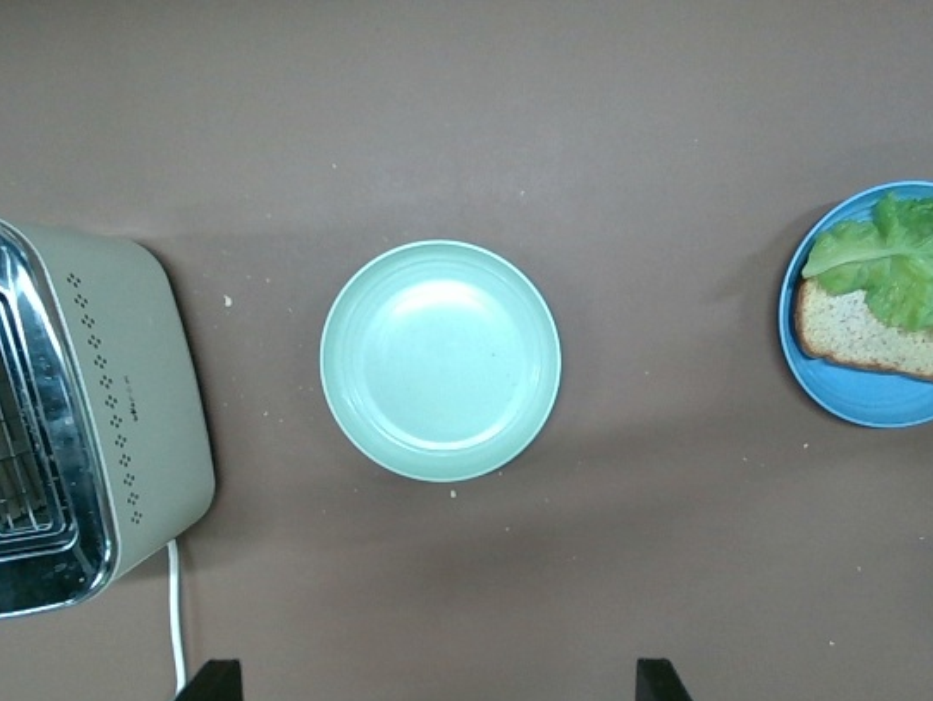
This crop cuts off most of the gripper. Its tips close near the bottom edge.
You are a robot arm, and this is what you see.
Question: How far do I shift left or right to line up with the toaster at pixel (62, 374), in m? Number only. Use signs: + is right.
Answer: -0.242

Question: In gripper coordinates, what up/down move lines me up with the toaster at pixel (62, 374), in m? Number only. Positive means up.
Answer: 0.069

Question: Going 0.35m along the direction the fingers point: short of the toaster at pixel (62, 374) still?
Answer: No.

